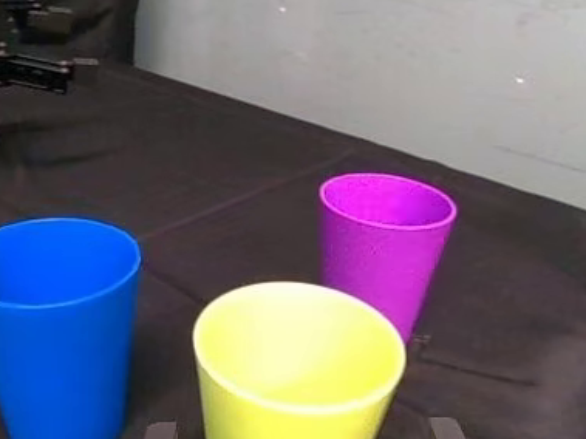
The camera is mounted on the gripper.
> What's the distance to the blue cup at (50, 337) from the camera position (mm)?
192 mm.
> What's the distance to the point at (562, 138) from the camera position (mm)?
766 mm.
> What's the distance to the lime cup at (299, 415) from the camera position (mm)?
153 mm.
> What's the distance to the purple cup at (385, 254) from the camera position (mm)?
267 mm.
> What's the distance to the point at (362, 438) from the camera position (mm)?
170 mm.
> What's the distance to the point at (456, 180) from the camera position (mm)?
558 mm.
